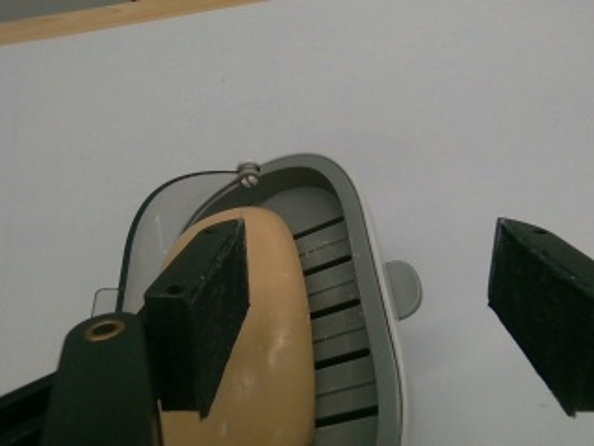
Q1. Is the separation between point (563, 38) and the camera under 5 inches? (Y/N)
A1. N

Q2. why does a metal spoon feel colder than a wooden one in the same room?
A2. metal conducts heat away from your hand faster than wood does.

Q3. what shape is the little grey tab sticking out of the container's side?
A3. it's a rounded tab, roughly like half an oval.

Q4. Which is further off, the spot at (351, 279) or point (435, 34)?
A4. It's point (435, 34).

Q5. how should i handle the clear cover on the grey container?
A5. gently, without forcing the hinge

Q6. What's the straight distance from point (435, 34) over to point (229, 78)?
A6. That's roughly 6.1 inches.

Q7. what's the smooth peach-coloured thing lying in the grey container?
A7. it looks like a bar of soap.

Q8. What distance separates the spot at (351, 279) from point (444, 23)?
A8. Somewhere around 9.9 inches.

